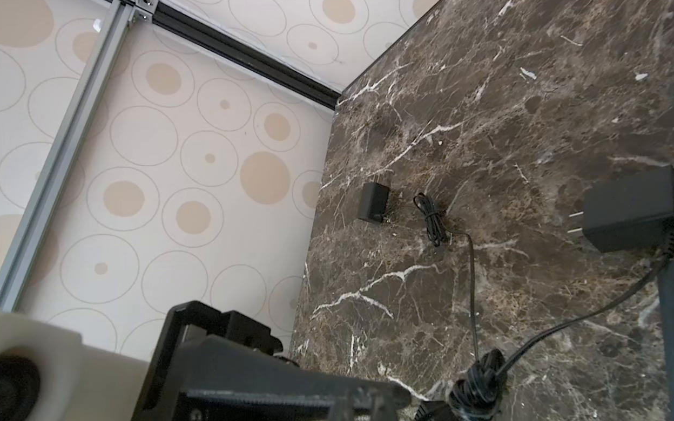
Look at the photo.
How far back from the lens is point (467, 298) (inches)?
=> 12.9 inches
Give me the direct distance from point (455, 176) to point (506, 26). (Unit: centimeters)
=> 16.0 centimeters
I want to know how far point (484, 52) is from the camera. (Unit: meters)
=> 0.397 meters
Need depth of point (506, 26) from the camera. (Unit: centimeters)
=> 37.6 centimeters
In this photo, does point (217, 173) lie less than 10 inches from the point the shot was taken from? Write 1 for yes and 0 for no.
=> 0
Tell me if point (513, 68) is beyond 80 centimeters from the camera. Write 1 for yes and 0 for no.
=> 0
